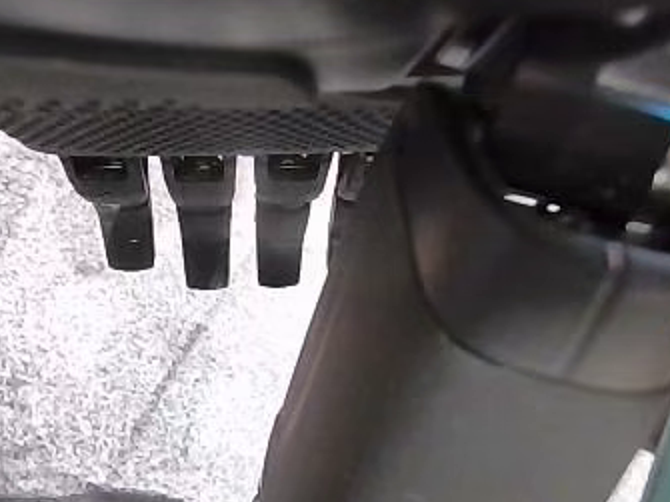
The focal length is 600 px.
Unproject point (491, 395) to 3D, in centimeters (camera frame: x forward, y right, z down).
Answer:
(5.2, 1.3, 1.2)

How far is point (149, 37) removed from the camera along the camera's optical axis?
5.2cm

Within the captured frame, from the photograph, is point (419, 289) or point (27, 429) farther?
point (27, 429)

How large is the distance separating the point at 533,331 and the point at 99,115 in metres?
0.058

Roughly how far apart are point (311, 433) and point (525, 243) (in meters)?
0.027

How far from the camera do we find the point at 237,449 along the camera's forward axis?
45.7 centimetres

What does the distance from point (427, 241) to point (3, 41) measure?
4.0cm

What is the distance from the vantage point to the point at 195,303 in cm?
49.1

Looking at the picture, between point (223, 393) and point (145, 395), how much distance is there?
0.063 meters

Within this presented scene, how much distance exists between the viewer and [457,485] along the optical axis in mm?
56

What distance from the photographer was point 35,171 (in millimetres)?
484

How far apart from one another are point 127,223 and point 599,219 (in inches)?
5.15

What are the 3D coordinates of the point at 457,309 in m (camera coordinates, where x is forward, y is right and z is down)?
(0.050, 0.009, 0.005)

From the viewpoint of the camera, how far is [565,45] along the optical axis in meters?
0.055

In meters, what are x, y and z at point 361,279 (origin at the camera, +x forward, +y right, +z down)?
(0.056, 0.002, 0.003)

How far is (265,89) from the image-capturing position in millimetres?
62

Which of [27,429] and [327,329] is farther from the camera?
[27,429]

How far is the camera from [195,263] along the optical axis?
0.603 feet

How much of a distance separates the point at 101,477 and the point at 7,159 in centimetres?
27.2

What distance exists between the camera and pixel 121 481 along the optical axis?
41.9 cm

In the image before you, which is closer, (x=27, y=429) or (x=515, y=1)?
(x=515, y=1)
